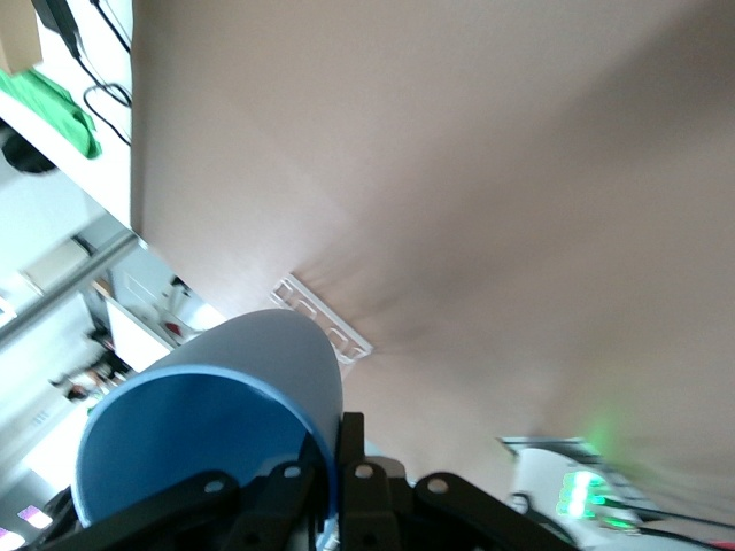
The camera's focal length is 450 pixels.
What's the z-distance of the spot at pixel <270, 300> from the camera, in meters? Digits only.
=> 1.021
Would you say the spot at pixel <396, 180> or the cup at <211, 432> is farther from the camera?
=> spot at pixel <396, 180>
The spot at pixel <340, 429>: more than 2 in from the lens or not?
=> Yep.
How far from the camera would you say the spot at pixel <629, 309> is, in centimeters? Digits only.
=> 49.1
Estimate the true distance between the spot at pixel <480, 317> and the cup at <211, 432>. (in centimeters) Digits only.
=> 50.5
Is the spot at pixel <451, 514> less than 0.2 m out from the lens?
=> Yep.
